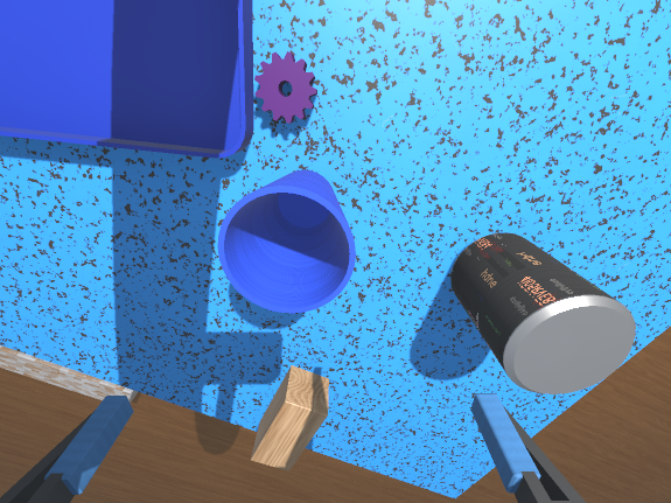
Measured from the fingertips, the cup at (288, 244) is 0.157 metres away.
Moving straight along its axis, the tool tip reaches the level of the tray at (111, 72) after 0.193 metres.
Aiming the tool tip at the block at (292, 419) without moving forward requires 0.030 metres left and 0.191 metres down.
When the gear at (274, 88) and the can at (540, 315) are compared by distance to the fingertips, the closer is the can.
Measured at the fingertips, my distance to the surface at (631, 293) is 0.349 metres.
